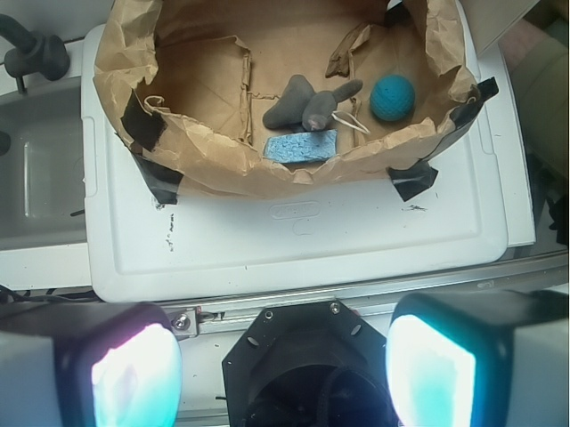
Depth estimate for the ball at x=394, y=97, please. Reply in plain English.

Looks like 25.8 centimeters.

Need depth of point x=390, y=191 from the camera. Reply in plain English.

I'd estimate 28.3 centimeters.

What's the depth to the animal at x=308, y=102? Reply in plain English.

About 26.0 centimeters.

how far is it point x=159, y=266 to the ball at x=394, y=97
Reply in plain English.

I'd say 27.0 centimeters.

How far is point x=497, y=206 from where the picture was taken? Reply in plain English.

27.9 centimeters, roughly.

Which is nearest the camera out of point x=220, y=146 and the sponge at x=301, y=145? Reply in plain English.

Point x=220, y=146, it seems.

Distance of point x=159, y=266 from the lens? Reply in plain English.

It's roughly 28.5 centimeters from the lens.

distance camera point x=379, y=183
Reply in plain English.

Roughly 28.3 centimeters from the viewpoint.

